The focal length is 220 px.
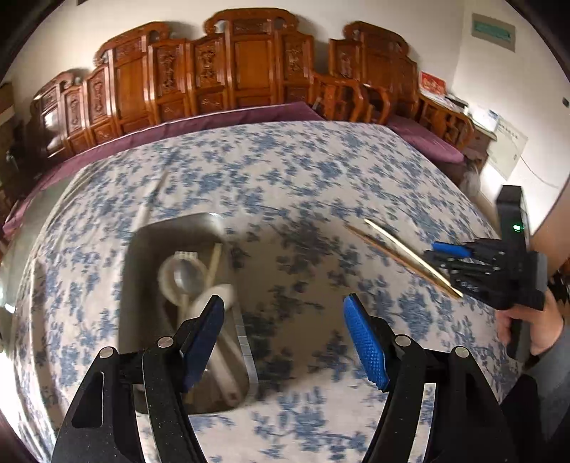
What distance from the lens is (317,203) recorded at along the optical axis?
0.340 m

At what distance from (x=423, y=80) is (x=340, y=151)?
1.433 meters

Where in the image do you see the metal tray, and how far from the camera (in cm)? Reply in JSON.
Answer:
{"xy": [143, 256], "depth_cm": 22.9}

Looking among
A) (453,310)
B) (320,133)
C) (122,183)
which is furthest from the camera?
(320,133)

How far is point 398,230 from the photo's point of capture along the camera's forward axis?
31.0 centimetres

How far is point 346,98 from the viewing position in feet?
2.436

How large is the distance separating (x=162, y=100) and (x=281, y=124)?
842mm

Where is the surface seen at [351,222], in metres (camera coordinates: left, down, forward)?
(-0.099, -0.029, 0.315)

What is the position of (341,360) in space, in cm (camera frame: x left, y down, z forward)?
(-5.7, 11.8, 19.2)

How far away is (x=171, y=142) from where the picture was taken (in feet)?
1.612

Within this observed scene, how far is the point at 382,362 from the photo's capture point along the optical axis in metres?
0.068

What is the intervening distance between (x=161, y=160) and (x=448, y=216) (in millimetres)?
635

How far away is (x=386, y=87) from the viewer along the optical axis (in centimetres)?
105.3

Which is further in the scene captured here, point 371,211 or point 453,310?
point 371,211

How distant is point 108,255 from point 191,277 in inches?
6.98

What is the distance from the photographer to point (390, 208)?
0.343 m

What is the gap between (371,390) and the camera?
16.9 cm

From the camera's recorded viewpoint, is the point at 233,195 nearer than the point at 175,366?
No
